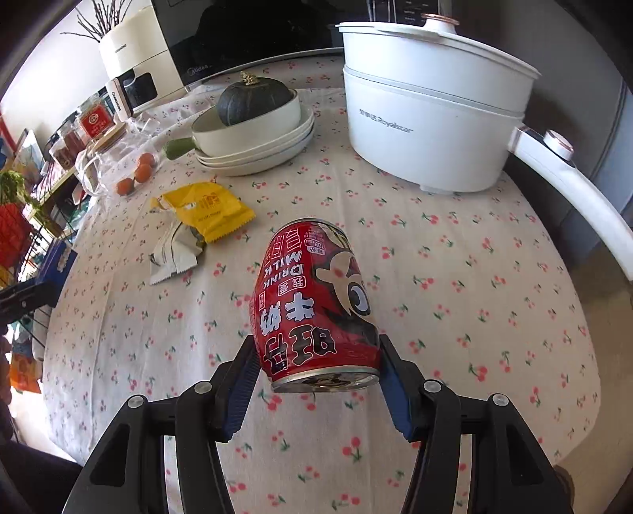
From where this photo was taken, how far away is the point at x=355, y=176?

26.4 centimetres.

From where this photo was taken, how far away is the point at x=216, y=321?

19.0 centimetres.

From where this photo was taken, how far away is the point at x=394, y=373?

8.3 centimetres.

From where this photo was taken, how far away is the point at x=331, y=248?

11.5 centimetres.

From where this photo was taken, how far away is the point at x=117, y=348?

19.5 centimetres.

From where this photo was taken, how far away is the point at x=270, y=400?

15.3 centimetres.

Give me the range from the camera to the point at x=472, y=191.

22.2 centimetres.

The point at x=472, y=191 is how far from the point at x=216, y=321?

29.3 centimetres.

